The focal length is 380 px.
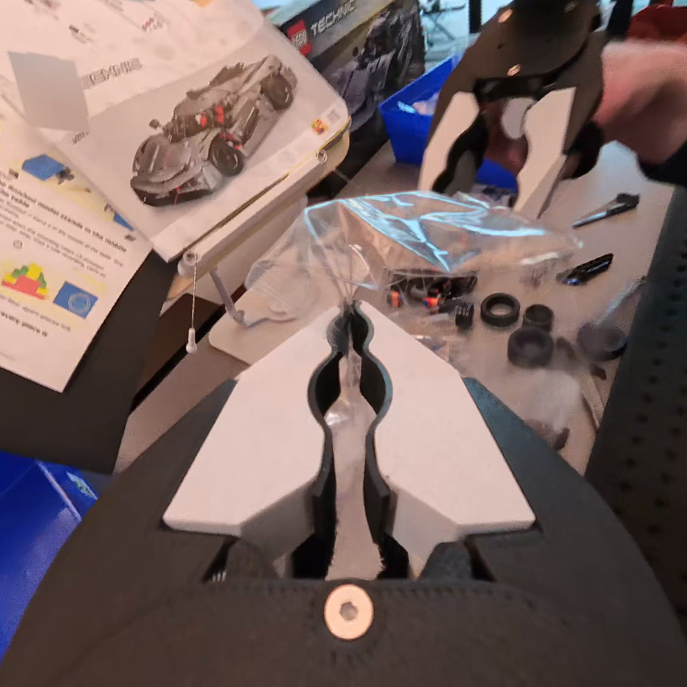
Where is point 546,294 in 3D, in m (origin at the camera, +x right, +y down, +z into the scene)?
(0.243, -0.060, 0.454)

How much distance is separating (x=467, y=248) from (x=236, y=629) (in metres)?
0.129

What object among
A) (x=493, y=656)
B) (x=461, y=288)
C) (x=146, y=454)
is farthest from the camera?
(x=461, y=288)

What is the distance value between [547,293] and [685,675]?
0.467 metres

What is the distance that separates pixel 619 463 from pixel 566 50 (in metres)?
0.298

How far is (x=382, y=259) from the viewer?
0.130 meters

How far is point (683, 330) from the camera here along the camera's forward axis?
1.175 ft

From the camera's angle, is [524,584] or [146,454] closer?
[524,584]

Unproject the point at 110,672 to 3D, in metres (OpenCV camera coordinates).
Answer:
(-0.027, 0.038, 0.044)

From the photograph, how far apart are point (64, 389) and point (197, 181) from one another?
0.765 ft

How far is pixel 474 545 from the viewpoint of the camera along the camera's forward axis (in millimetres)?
60

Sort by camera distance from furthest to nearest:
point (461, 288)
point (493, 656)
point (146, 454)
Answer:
point (461, 288)
point (146, 454)
point (493, 656)

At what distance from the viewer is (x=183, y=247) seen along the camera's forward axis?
14.60 inches

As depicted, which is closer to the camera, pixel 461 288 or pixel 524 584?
pixel 524 584

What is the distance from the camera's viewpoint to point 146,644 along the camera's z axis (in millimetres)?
47

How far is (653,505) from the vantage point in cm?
28.4

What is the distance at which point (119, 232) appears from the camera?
37.4 centimetres

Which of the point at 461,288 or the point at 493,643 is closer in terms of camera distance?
the point at 493,643

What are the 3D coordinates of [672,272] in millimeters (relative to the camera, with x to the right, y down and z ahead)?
(349, -76, 400)

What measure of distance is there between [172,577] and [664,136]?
15.60 inches

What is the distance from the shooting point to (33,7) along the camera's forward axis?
0.382 m

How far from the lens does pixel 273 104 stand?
431 mm

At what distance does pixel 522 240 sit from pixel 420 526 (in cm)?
12.1
